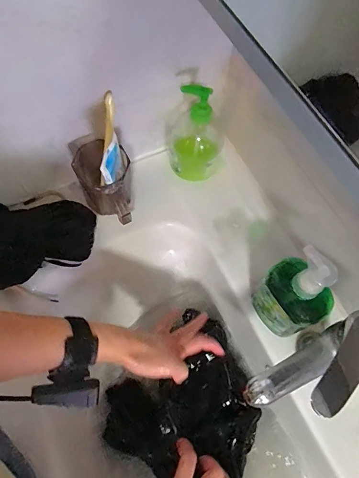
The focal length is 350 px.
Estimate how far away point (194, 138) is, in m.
0.504
